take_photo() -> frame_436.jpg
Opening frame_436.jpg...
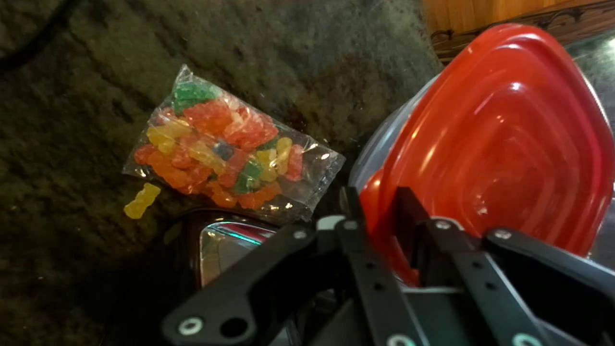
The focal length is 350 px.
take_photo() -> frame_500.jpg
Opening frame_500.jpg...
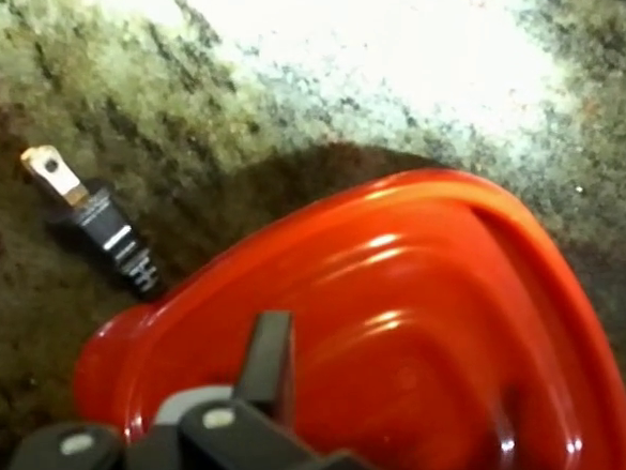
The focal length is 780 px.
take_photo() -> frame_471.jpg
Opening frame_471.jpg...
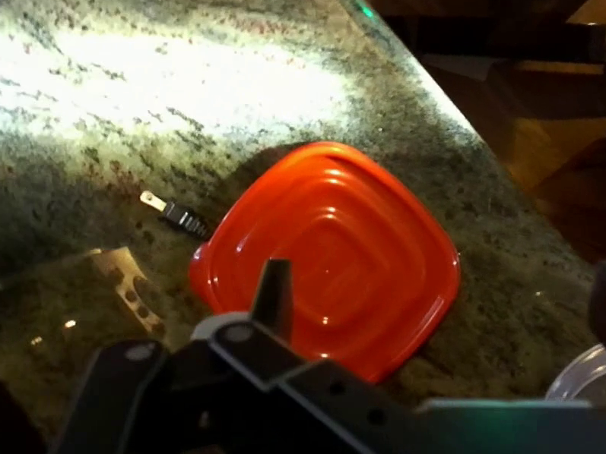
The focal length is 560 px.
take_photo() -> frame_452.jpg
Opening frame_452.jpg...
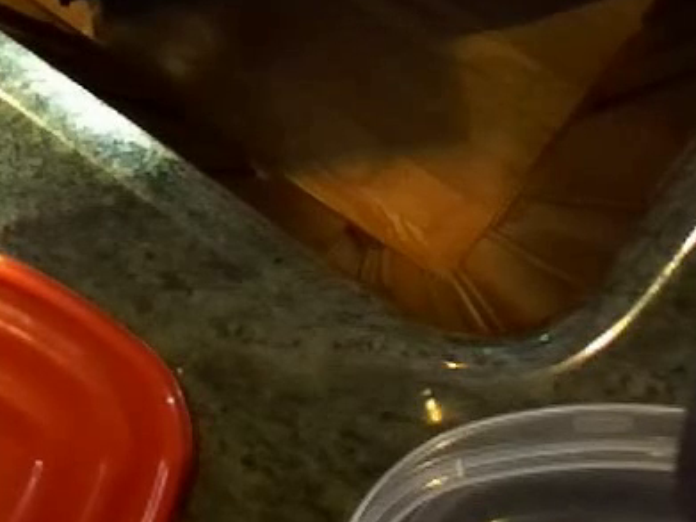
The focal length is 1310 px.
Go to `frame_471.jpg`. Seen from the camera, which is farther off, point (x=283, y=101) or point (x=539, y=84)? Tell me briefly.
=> It would be point (x=539, y=84).
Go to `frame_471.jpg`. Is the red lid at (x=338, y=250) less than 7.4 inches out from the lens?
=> No.
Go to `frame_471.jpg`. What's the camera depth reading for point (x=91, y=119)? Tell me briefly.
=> Close to 16.4 inches.
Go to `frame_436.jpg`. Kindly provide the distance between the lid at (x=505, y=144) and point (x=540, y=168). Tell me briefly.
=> 1.2 inches
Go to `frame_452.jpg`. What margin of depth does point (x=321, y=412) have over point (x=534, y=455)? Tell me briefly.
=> Depth difference is 3.8 inches.
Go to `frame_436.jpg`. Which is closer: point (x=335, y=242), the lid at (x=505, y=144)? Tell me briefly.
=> That's point (x=335, y=242).
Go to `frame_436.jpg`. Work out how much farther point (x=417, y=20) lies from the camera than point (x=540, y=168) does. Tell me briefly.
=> My estimate is 3.2 inches.
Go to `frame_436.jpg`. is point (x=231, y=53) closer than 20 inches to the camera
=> Yes.
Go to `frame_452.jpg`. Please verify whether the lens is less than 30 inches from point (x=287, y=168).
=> No.
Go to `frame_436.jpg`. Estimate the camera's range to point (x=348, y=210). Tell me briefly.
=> 5.6 inches or so.
